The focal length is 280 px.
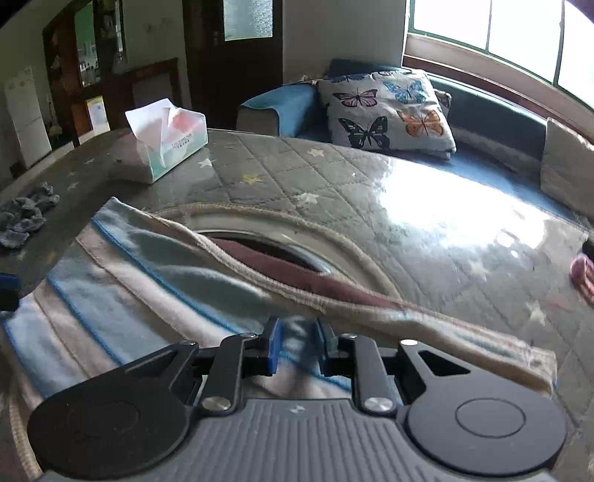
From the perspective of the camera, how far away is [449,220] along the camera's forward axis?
25.7 cm

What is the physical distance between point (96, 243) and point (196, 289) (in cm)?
10.7

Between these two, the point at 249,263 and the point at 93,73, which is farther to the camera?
the point at 93,73

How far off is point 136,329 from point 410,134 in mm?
1264

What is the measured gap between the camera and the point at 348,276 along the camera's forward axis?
0.202 metres

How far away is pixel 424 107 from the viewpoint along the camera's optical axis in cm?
107.9

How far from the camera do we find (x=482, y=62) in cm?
134.2

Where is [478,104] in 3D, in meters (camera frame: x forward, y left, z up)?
(1.123, -1.015, 0.858)

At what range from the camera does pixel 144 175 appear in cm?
29.4

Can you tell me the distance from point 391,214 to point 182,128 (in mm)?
285

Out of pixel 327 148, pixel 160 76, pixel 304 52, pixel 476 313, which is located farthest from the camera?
pixel 160 76

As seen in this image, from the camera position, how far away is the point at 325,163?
33.4cm

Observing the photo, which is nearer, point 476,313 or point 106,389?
point 106,389

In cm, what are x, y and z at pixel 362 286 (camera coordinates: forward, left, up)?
(19.8, -4.7, -2.1)

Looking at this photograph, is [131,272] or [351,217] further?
[351,217]

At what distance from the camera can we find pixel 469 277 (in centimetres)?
20.1

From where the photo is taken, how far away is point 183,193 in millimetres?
285

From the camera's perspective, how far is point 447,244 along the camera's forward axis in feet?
0.756

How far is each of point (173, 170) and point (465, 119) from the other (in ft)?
5.135

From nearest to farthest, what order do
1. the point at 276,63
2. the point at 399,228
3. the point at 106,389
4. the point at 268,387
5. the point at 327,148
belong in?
the point at 106,389 → the point at 268,387 → the point at 399,228 → the point at 327,148 → the point at 276,63

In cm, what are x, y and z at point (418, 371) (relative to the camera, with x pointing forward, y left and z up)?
(6.8, -3.4, -3.2)

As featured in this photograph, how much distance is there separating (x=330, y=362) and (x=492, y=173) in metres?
1.484

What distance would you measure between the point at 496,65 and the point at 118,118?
3.476 metres
